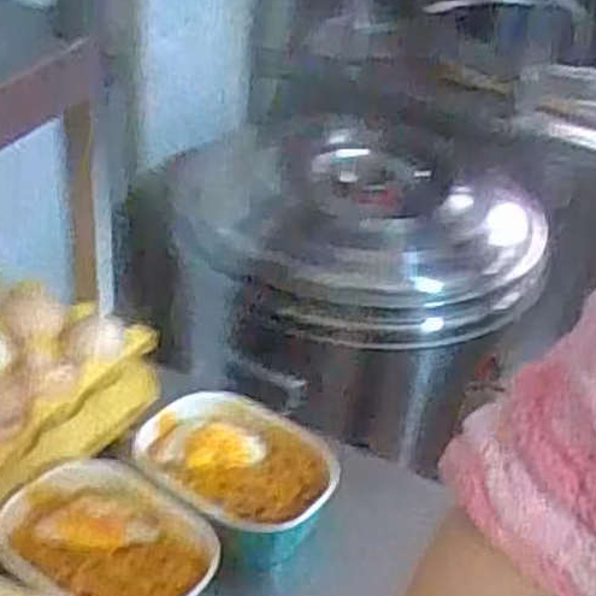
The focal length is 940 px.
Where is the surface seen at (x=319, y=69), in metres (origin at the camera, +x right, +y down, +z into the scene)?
(0.029, -0.305, 1.349)

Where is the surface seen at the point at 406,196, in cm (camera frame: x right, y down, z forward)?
(11.6, -10.5, 104.0)

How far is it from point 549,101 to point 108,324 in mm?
785

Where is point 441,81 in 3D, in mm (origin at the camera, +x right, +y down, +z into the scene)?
(172, -256, 1195)

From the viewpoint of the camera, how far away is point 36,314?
675mm

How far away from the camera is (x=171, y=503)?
0.600 meters

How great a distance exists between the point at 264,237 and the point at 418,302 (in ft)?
0.545

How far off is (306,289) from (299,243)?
54 millimetres

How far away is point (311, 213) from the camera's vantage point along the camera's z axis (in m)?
0.974

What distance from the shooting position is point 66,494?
600 mm

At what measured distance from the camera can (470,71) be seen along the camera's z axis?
1.224 m

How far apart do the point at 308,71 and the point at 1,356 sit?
765mm

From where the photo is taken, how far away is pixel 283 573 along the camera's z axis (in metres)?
0.614

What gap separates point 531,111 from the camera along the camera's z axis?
4.026 ft

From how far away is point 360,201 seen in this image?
0.993 metres

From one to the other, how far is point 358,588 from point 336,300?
36.1cm

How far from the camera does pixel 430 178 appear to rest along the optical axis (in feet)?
3.554
